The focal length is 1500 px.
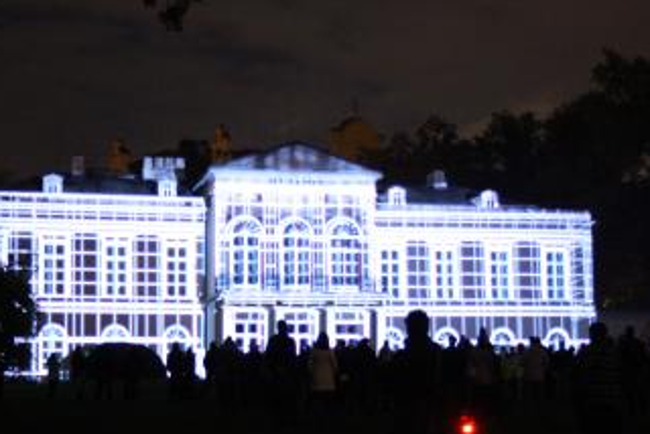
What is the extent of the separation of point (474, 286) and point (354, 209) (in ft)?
25.5

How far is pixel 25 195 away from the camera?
2660 inches

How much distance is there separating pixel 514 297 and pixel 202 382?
92.3 ft

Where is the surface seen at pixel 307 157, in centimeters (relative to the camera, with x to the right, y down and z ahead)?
(-80, -277, 6945)

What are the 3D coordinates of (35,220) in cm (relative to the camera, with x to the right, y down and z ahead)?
(-1310, 14, 6779)

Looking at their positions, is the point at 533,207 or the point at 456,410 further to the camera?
the point at 533,207

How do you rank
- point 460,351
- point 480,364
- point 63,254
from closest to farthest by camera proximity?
1. point 460,351
2. point 480,364
3. point 63,254

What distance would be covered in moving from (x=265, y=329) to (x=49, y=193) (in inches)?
458

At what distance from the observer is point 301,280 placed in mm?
69138

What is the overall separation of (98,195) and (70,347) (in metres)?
7.17

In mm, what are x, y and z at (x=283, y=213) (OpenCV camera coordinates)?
(-1927, -141, 69388)

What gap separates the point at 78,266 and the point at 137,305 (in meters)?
3.29

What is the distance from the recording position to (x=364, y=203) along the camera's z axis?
70534 millimetres

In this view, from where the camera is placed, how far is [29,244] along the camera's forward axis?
67.7 metres

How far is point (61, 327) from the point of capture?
68501 mm

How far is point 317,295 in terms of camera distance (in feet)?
226

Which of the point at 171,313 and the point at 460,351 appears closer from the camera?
the point at 460,351

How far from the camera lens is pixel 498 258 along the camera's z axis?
74.2 metres

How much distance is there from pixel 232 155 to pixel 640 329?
22.2 meters

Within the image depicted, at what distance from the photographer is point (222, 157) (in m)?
74.9

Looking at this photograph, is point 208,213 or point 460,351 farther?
point 208,213

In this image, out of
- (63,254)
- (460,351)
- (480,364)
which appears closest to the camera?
(460,351)

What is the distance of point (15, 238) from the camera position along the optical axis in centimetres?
6764
